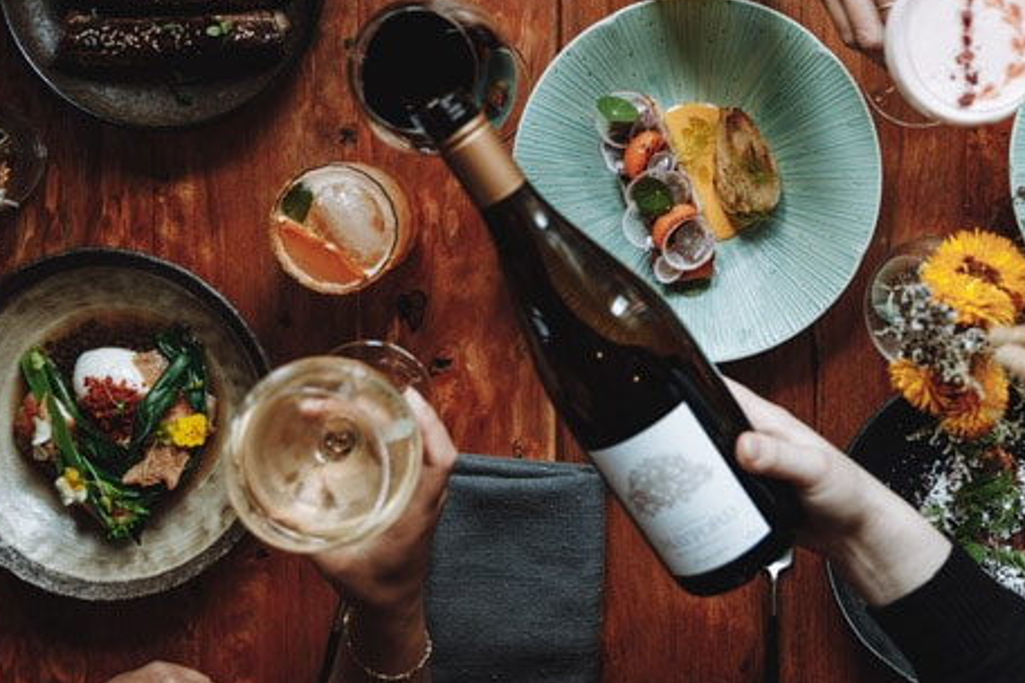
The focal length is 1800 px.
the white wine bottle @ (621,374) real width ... 9 cm
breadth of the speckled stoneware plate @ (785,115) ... 23 cm
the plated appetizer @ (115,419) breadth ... 13 cm
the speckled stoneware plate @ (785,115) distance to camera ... 115 cm
